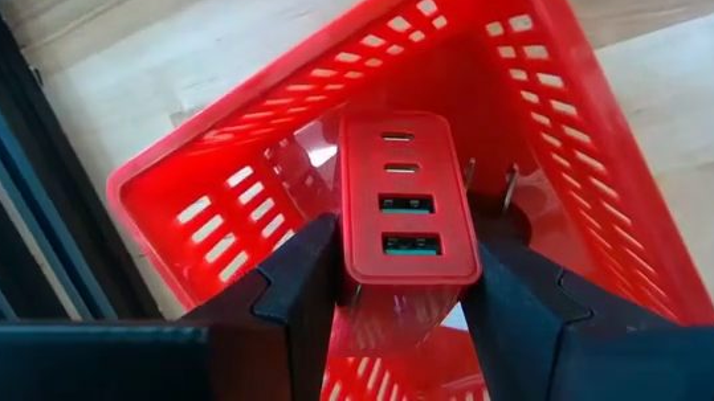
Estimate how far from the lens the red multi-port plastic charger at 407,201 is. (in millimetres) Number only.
92
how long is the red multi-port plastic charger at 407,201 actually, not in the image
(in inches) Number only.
2.3
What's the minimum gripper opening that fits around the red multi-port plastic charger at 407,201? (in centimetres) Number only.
2.7
